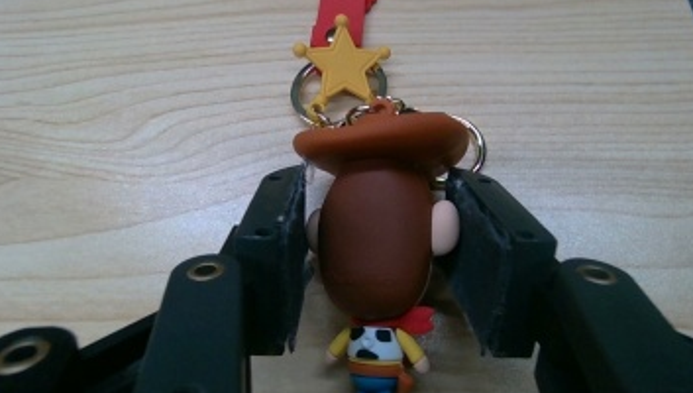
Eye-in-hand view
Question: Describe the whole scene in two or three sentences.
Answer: A keychain shaped like a small cowboy figure lies on a pale wood-grain surface, with its brown head between the two dark jaws of a gripper. The figure has a brown hat and a little body with yellow sleeves and blue trousers. Metal rings, a yellow star and a red strap are attached above it.

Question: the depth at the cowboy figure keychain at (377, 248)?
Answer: 0.079 m.

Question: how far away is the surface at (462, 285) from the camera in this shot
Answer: 0.084 m.

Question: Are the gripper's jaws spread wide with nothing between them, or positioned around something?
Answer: Positioned around something

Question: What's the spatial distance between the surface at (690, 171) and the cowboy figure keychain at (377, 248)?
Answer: 0.096 m.

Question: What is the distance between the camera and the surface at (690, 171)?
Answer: 0.116 m.

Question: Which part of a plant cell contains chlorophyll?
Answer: The chloroplast

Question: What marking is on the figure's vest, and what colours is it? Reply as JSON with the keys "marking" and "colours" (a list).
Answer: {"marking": "cow-like patches", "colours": ["black", "white"]}

